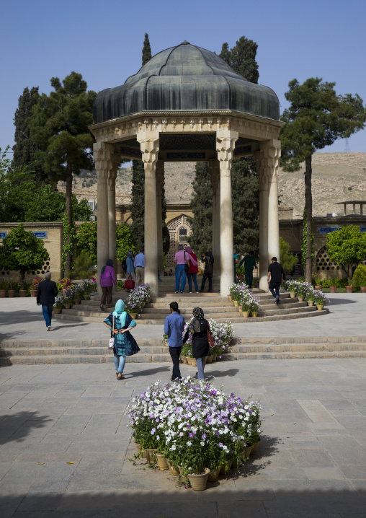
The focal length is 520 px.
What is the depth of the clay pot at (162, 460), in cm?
535.2
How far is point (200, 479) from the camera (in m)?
4.887
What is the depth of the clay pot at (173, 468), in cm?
521.9
